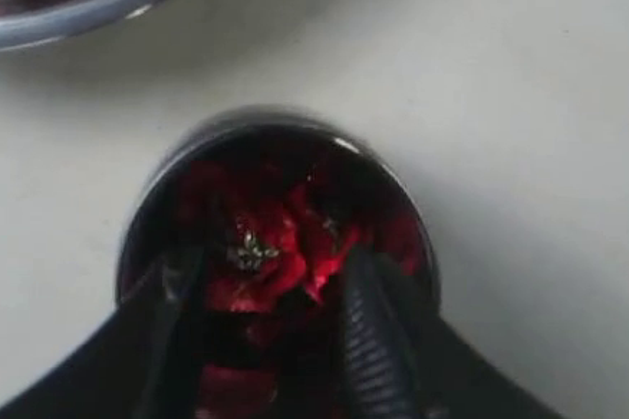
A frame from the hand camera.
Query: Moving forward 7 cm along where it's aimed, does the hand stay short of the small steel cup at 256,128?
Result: no
